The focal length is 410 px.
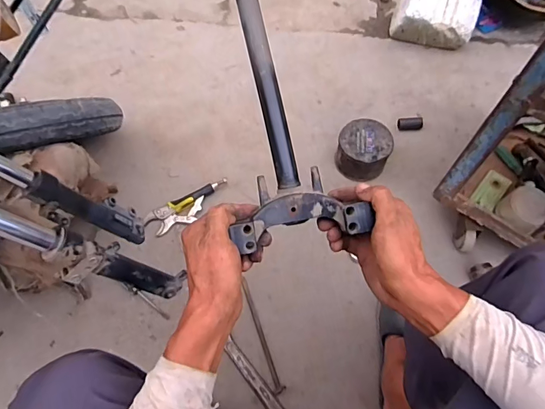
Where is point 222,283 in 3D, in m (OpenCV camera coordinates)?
(-0.047, 0.074, 0.386)

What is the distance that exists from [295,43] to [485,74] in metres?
0.547

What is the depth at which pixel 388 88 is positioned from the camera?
1.137 metres

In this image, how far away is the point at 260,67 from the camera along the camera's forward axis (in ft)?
1.508

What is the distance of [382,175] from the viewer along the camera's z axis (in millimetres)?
1010

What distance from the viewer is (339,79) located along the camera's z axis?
3.831 feet

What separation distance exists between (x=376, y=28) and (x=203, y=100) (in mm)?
585

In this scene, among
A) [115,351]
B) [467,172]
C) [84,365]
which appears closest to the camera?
[84,365]

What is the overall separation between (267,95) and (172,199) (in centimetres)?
62.4

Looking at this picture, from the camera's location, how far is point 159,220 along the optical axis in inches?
39.12

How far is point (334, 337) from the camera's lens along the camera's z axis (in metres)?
0.867

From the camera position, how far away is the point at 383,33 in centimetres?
125.7

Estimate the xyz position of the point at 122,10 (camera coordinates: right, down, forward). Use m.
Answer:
(-0.494, -0.637, 1.353)

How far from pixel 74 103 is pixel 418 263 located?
74.8 centimetres

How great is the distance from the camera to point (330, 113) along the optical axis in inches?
44.30

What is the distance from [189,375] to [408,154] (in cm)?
85.4

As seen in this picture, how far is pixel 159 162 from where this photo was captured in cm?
108.1

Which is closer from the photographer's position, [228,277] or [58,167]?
[228,277]

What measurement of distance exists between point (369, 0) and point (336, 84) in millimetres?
377

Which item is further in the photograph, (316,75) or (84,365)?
(316,75)

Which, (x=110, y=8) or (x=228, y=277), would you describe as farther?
(x=110, y=8)

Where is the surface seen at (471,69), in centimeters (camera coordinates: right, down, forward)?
(55.3, -37.5, 114.6)

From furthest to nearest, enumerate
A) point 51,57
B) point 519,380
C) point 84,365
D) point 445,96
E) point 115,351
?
point 51,57, point 445,96, point 115,351, point 84,365, point 519,380
